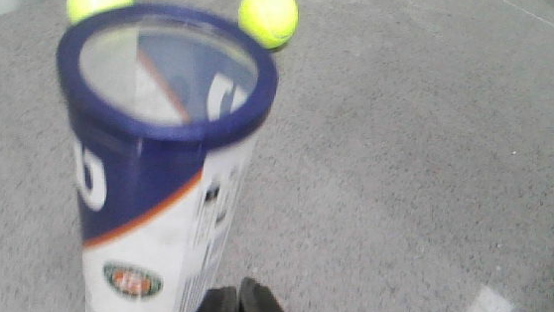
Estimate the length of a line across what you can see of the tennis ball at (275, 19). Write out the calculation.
Physical size ≈ 6.4 cm
Edge pixels: (238, 19), (297, 19)
Size in the image = 297 - 238 = 59 px
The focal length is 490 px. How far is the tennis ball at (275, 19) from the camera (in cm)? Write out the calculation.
Depth = focal length * physical size / size in the image = 490 * 6.4 / 59 = 53.2 cm
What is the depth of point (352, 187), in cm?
44.6
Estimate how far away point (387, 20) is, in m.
0.654
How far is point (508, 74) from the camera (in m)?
0.615
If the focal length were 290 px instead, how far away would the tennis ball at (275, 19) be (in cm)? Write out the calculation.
Depth = focal length * physical size / size in the image = 290 * 6.4 / 59 = 31.5 cm
